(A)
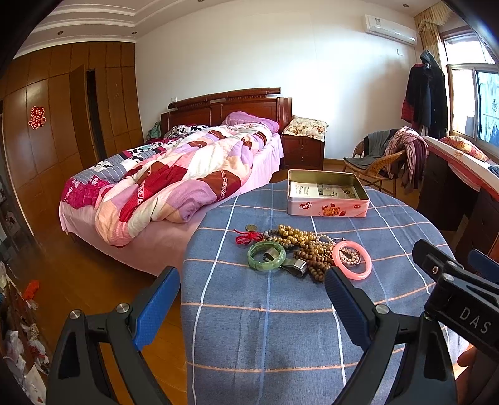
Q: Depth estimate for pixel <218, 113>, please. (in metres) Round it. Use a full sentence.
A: The z-distance from the camera to pixel <218, 113> is 2.3 m.
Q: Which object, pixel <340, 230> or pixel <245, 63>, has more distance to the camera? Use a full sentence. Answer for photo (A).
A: Between pixel <340, 230> and pixel <245, 63>, the greater distance from the camera belongs to pixel <245, 63>.
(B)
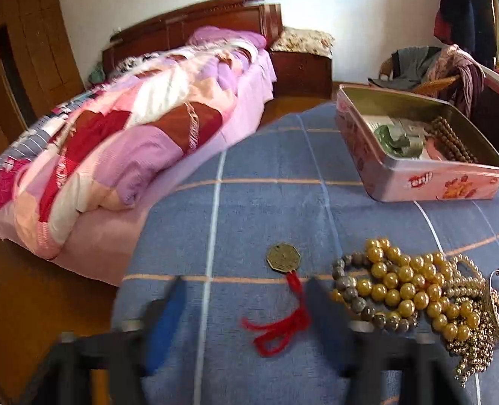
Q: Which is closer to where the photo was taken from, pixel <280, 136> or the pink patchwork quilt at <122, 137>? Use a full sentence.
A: Between pixel <280, 136> and the pink patchwork quilt at <122, 137>, the one closer to the camera is pixel <280, 136>.
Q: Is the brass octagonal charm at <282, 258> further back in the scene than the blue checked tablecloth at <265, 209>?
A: no
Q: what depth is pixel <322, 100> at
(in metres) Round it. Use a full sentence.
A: The camera depth at pixel <322, 100> is 1.8 m.
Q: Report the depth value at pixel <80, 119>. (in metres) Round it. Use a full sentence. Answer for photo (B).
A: The camera sees pixel <80, 119> at a depth of 0.6 m.
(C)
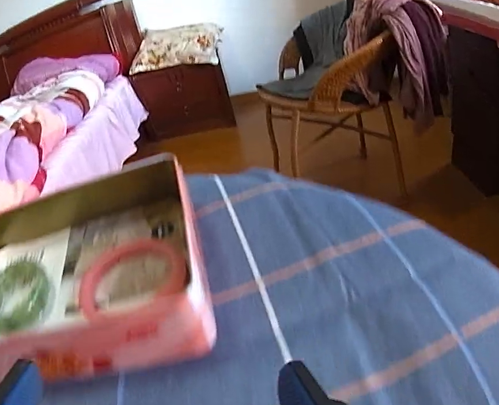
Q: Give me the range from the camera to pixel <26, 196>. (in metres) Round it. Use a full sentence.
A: Measured from the camera, pixel <26, 196> is 0.7 m away.
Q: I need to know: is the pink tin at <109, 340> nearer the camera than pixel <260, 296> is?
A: yes
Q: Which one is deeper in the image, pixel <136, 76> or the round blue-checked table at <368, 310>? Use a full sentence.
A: Comparing pixel <136, 76> and the round blue-checked table at <368, 310>, the more distant object is pixel <136, 76>.
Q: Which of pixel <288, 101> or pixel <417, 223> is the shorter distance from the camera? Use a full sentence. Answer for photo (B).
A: Comparing pixel <288, 101> and pixel <417, 223>, the smaller distance from the camera belongs to pixel <417, 223>.
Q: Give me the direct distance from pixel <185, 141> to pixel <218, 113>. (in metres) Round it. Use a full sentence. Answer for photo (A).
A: Measured point to point, pixel <185, 141> and pixel <218, 113> are 1.3 m apart.
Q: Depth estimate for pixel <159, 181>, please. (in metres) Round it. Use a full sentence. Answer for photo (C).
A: The camera sees pixel <159, 181> at a depth of 0.3 m.
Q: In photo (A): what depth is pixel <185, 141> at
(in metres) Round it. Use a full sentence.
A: Relative to the camera, pixel <185, 141> sits at a depth of 1.3 m.
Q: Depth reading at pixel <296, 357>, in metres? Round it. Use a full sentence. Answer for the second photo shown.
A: As far as I can tell, pixel <296, 357> is 0.1 m from the camera.
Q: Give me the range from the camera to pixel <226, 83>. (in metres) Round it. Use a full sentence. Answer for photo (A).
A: The z-distance from the camera to pixel <226, 83> is 2.2 m.
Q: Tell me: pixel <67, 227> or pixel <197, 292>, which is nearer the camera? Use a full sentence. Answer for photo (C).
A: Pixel <67, 227> and pixel <197, 292> differ in depth, and the closer of them is pixel <197, 292>.
